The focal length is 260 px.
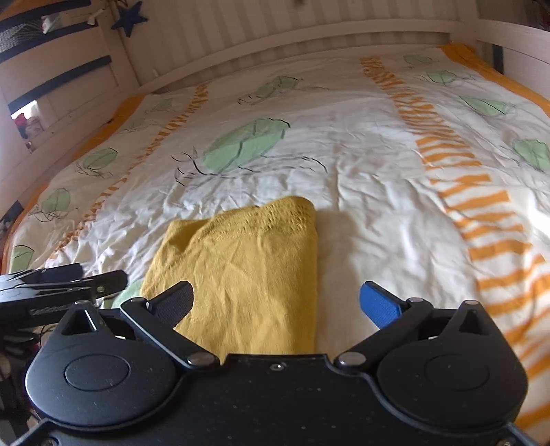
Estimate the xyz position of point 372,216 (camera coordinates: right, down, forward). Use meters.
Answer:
(0.117, -0.015, 0.316)

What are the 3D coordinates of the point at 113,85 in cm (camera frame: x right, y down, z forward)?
(-92.4, -79.2, 103.9)

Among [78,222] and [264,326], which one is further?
[78,222]

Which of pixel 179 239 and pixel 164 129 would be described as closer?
pixel 179 239

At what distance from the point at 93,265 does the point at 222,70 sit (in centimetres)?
117.1

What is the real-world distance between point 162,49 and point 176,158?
3.108 ft

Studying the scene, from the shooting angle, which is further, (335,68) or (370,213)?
(335,68)

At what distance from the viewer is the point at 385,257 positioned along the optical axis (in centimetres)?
26.5

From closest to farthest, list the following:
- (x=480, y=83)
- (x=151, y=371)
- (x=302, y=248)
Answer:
(x=151, y=371)
(x=302, y=248)
(x=480, y=83)

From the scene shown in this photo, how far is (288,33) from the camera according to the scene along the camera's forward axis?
0.95 m

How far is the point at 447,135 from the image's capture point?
0.42 metres

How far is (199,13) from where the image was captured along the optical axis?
3.013 feet

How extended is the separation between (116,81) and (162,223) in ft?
4.06

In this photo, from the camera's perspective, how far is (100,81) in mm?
956

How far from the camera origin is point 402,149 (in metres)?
0.41

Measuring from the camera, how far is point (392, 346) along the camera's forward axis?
6.4cm

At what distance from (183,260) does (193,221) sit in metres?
0.07

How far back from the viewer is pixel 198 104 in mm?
1085

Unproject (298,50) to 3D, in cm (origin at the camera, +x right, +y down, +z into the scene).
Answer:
(8.6, -85.5, 102.5)

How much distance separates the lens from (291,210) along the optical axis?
0.31 meters

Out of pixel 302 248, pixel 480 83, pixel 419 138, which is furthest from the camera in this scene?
pixel 480 83

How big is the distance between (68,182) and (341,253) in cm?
90.1

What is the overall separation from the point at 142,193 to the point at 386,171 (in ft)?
1.80
